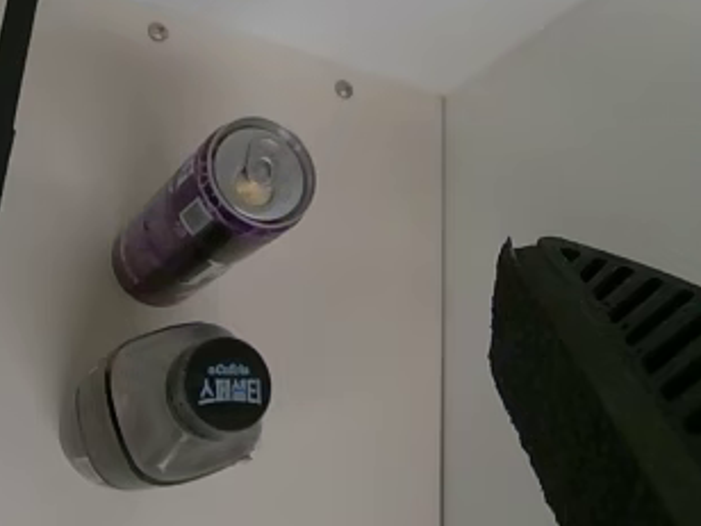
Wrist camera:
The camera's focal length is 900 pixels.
The way the bottle at <169, 411> must go, vertically in the frame, to land at the can at <240, 190> is up.
The direction the can at <240, 190> must move sideways to be horizontally centred in the image is right.
With the camera unmoved, the horizontal direction the bottle at <169, 411> must move in to be centred is right.
